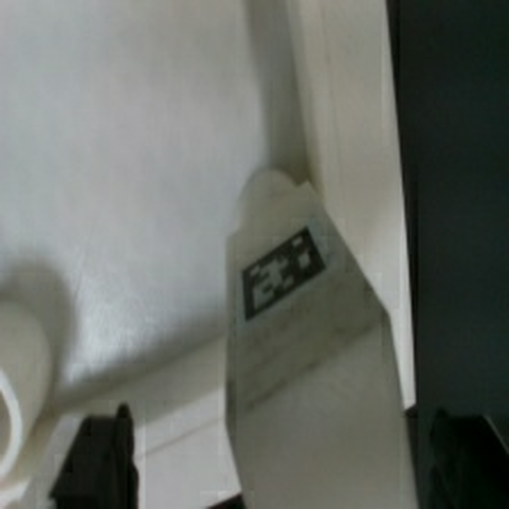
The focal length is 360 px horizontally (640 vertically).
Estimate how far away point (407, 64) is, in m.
0.146
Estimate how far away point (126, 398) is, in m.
0.151
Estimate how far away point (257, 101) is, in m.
0.141
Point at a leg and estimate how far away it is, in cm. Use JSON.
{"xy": [307, 341], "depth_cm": 6.9}
